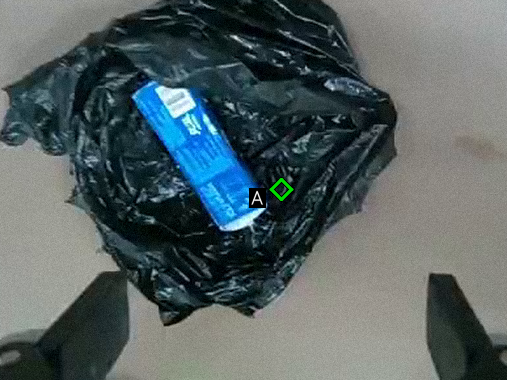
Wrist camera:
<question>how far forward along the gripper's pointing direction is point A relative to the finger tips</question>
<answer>The remaining forward travel before the fingers are even with point A is 17.2 inches.</answer>
